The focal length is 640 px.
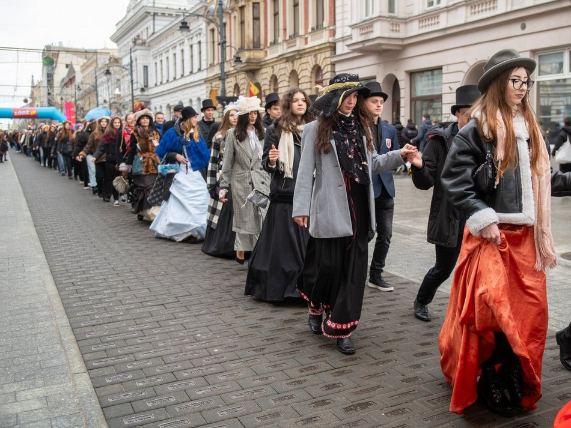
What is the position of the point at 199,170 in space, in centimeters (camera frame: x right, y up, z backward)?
(-131, 66, -984)

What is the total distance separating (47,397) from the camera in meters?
3.61

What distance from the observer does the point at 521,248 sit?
3408 millimetres

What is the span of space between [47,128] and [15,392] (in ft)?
93.0

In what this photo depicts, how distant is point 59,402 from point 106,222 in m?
7.92

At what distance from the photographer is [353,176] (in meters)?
4.41

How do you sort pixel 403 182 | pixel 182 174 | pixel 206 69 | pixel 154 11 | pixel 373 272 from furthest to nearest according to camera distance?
pixel 154 11 > pixel 206 69 > pixel 403 182 > pixel 182 174 > pixel 373 272

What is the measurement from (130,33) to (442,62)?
57719 mm

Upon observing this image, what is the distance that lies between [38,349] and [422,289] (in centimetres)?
289

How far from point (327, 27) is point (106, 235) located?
2148 cm

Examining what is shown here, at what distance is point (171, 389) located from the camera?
12.5ft

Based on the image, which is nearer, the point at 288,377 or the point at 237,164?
the point at 288,377

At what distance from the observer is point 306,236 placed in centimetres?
593

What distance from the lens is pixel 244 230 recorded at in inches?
280

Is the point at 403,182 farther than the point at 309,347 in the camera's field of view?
Yes

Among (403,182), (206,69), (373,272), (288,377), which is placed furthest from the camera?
(206,69)

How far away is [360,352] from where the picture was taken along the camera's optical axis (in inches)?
175

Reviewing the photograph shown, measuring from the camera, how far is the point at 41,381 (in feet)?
12.6

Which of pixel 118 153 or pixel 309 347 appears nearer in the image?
pixel 309 347

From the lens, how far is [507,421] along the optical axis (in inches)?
133

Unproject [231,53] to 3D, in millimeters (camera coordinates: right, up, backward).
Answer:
(-3522, 10391, -41719)

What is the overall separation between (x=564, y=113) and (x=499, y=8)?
3.83 metres

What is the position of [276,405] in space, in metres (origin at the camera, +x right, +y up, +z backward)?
(-0.05, -1.07, -3.59)
